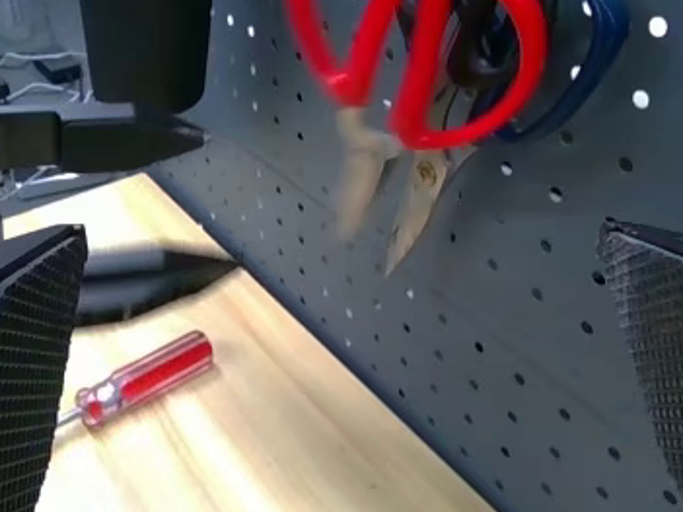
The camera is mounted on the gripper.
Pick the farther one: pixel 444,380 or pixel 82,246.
pixel 444,380
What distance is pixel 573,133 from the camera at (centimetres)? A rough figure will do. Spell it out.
twenty-six centimetres
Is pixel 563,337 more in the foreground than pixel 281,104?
yes
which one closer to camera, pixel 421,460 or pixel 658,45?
pixel 658,45
